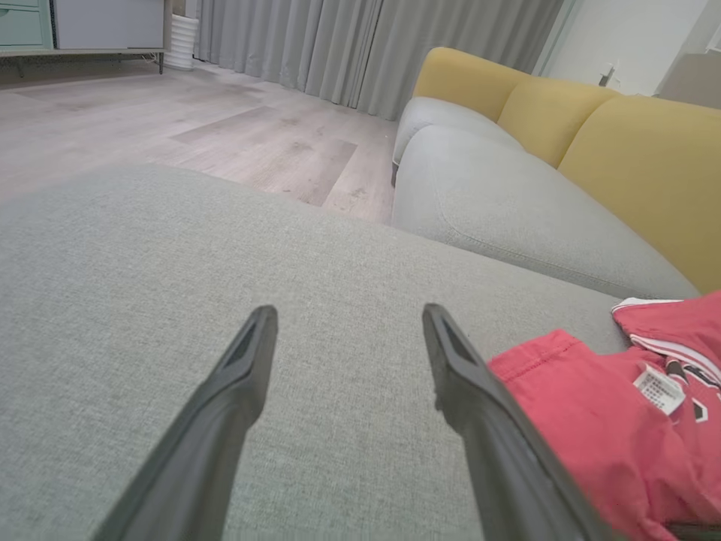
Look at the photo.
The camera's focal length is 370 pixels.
Relative to the camera, point (24, 78) sits at a depth of 1.69 m.
Relative to the camera, point (719, 520) sits at a depth of 0.16 m.
Relative to the camera, point (200, 100) sits at a depth of 2.20 m.
Relative to the camera, point (55, 236) sits at a depth of 0.26 m.
Relative to the camera, point (467, 288) sits at a depth of 0.35 m.
Relative to the camera, point (332, 29) sits at a depth of 3.22 m.
